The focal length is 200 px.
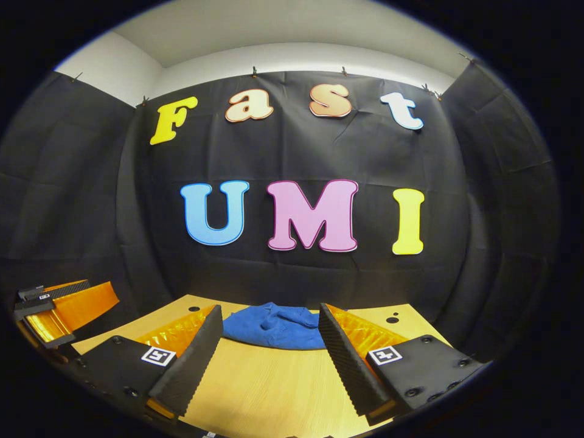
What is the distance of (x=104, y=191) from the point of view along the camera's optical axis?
2.391ft

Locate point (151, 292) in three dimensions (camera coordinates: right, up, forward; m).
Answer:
(-0.804, -0.492, 0.876)

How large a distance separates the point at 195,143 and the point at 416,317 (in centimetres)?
131.7

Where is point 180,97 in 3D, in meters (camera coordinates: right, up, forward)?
(-0.641, 0.845, 0.847)

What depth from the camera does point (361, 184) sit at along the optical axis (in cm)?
75.3

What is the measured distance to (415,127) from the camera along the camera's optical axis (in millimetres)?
763

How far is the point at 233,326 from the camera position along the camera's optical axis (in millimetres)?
628

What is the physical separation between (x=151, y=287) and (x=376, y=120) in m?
1.555

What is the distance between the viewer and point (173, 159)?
834 mm

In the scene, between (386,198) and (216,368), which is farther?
(386,198)

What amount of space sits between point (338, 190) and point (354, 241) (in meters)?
0.228

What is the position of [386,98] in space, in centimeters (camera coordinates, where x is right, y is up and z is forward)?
(52.6, 71.8, 77.9)

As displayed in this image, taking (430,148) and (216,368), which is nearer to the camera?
(216,368)

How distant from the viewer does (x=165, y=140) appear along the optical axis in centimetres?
83.9

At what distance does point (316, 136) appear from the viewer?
77.9cm

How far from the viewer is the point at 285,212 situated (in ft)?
2.551

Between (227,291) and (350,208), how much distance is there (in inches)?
27.32

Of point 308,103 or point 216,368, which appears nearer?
point 216,368

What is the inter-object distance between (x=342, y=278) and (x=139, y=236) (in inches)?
41.50

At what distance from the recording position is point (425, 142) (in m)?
0.748

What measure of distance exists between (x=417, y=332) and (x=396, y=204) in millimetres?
568
